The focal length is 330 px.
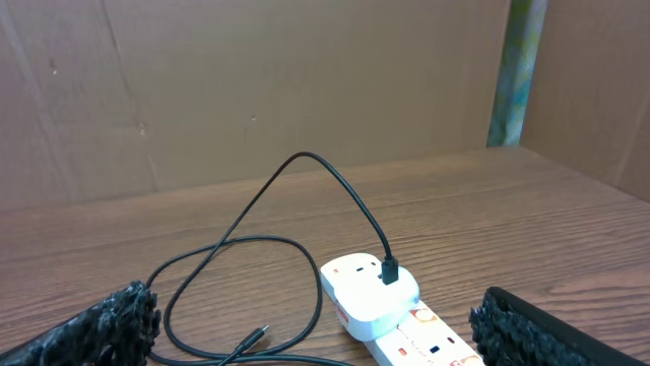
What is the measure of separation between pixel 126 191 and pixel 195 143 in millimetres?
157

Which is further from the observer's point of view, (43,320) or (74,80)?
(74,80)

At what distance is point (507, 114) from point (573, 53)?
15.3 centimetres

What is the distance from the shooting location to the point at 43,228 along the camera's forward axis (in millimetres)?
511

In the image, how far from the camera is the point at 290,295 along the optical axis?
346 millimetres

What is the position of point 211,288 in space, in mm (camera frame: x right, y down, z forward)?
(-122, 118, 364)

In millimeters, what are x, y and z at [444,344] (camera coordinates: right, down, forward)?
(94, 125, 251)

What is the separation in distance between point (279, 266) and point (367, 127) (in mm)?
345

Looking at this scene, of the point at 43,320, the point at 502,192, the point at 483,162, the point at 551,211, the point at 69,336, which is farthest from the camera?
the point at 483,162

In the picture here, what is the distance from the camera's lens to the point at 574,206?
18.37 inches

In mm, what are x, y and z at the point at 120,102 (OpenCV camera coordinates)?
(-334, -131, 541)

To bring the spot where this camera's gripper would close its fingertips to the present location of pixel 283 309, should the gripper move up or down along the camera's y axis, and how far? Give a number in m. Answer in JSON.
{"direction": "down", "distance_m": 0.093}

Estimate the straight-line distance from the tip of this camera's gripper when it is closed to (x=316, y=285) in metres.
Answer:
0.274

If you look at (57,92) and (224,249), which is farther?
(57,92)

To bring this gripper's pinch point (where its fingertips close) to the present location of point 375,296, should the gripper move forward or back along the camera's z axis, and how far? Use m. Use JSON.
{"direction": "forward", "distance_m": 0.173}

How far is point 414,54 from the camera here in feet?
1.947

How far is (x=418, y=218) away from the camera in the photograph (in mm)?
468

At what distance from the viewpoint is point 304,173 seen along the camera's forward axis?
2.081 ft

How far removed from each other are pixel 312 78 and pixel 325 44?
6.1cm

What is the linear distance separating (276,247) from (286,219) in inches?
2.72

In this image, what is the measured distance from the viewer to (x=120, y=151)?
0.570m

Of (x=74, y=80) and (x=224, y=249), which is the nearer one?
(x=224, y=249)

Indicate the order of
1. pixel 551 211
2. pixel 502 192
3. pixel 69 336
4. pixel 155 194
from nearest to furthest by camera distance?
pixel 69 336, pixel 551 211, pixel 502 192, pixel 155 194

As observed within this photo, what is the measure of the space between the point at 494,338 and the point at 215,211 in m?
0.483

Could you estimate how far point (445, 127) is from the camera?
0.662 meters

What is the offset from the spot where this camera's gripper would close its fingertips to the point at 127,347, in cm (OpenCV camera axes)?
(-4.8, 0.6, -1.5)

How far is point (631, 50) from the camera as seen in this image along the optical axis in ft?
1.539
